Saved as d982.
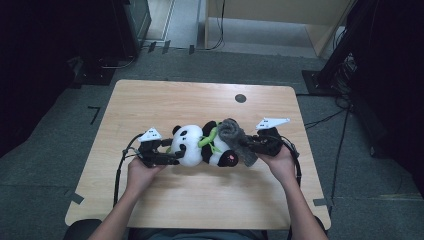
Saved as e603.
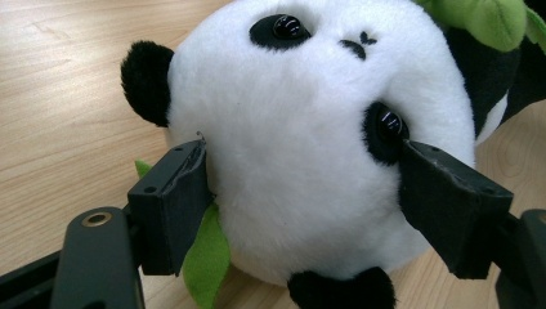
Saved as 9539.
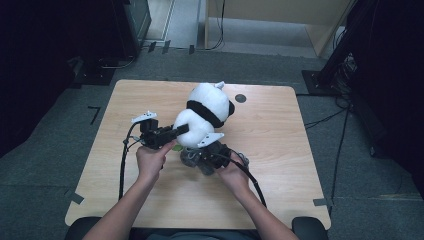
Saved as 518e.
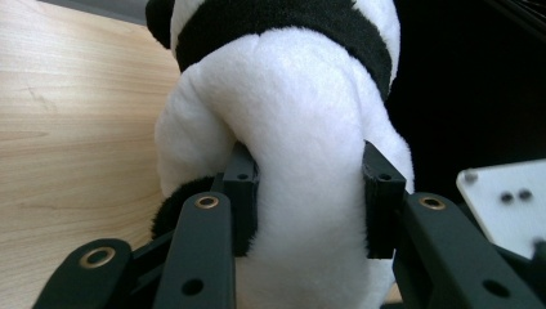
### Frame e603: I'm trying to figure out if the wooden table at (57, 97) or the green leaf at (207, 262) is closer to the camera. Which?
Pretty sure it's the green leaf.

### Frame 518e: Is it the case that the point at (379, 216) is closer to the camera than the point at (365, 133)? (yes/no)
Yes

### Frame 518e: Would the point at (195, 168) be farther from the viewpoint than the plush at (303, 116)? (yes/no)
Yes

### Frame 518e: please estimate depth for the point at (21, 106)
The depth is 8 inches.

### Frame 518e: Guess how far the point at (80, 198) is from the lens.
It's roughly 8 inches from the lens.

